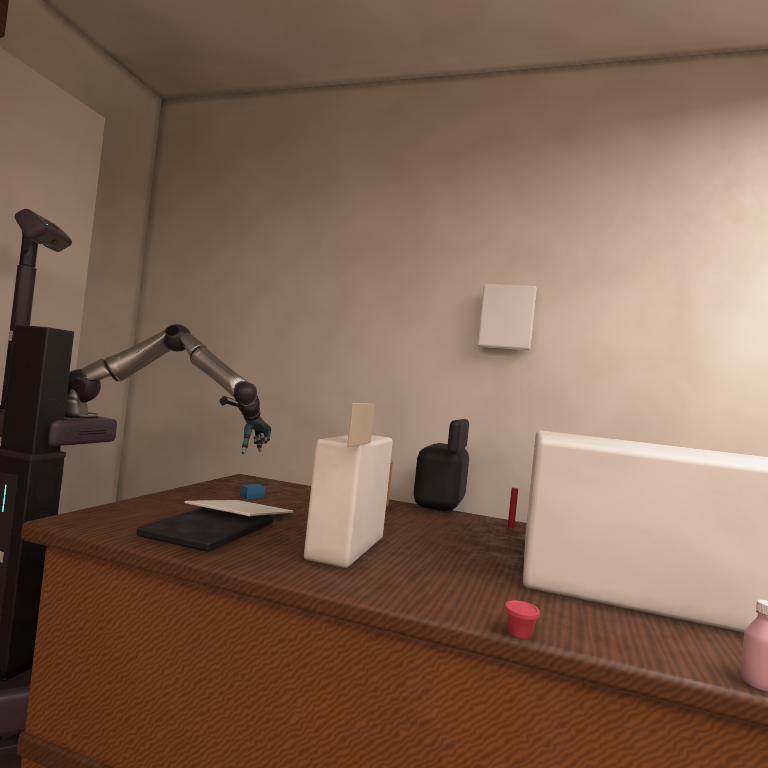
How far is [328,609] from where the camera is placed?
1.03 meters

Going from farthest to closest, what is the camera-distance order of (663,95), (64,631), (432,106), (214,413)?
(214,413), (432,106), (663,95), (64,631)

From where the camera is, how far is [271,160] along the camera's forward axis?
255.2cm

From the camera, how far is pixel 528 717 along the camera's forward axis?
94.0 cm

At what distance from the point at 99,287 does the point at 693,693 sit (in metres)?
2.75

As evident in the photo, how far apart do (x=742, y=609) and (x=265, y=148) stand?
265.0 cm

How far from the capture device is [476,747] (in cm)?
96.4

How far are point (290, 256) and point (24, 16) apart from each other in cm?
139.9

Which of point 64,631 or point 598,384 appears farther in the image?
point 598,384

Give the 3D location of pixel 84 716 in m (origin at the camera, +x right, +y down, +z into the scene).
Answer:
(-0.743, 0.825, 1.234)

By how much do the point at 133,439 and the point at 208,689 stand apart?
1.90 meters

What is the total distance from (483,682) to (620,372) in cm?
146.5

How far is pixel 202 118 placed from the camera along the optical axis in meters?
2.69

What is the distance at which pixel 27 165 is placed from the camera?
1.84 meters

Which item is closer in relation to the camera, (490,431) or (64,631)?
(64,631)

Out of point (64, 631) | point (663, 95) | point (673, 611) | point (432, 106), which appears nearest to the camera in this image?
point (673, 611)

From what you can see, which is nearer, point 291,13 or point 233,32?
point 291,13

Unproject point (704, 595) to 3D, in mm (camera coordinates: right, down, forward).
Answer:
(692, 457, 1074)

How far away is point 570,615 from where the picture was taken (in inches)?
41.75

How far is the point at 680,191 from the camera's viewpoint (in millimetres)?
2006

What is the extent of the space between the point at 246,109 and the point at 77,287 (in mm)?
1291

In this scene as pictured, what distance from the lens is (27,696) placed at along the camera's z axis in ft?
4.65

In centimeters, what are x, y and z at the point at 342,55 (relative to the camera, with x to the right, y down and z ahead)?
(-18.7, -148.1, 224.3)
